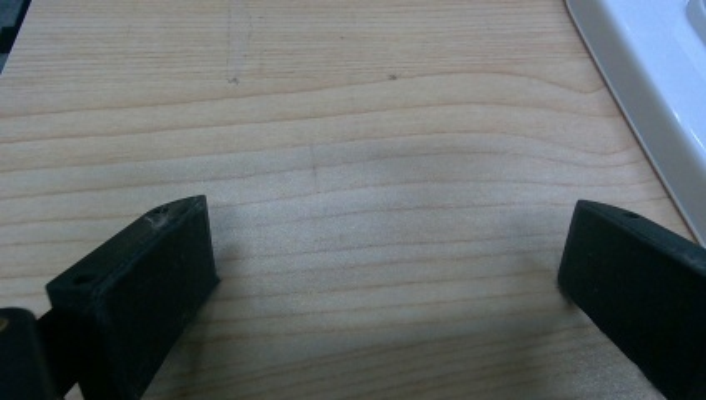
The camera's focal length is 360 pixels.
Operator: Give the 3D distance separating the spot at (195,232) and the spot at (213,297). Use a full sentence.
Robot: The segment joining the spot at (195,232) and the spot at (213,297) has a length of 1.0 inches.
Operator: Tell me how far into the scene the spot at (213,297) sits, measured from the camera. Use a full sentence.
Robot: The z-distance from the camera to the spot at (213,297) is 3.7 inches.
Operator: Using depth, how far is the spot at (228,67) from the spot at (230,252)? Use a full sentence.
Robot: In the real scene, the spot at (228,67) and the spot at (230,252) are separated by 2.7 inches, point to point.
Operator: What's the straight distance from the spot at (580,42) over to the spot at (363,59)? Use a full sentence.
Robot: The distance separating the spot at (580,42) and the spot at (363,59) is roughly 3.2 inches.
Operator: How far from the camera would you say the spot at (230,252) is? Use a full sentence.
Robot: In this image, the depth of the spot at (230,252) is roughly 3.9 inches.
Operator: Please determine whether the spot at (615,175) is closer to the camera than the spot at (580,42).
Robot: yes
